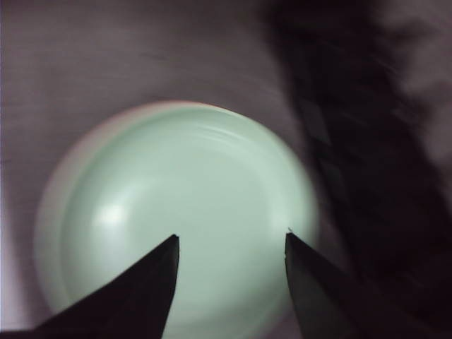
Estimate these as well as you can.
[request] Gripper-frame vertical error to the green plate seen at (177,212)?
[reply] down: 6.6 cm
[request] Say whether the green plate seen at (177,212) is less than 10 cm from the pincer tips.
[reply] nope
